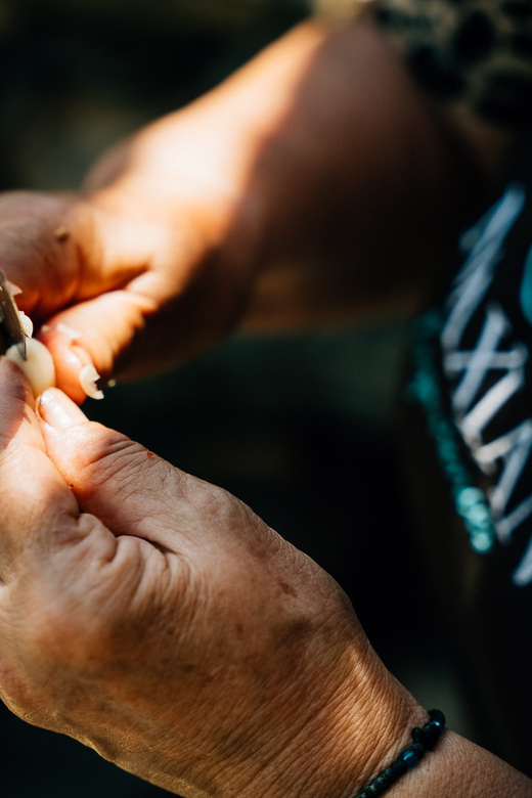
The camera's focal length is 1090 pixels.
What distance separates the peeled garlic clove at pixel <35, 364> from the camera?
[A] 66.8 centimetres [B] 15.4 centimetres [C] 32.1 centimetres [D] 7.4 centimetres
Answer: C
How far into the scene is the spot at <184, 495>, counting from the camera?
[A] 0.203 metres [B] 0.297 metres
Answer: B
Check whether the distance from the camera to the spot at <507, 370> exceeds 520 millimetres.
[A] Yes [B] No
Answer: B
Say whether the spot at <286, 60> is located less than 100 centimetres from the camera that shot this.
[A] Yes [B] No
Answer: A
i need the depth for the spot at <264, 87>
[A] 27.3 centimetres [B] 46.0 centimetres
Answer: B
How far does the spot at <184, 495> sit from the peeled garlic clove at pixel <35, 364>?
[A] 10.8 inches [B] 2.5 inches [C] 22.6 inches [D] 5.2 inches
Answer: B
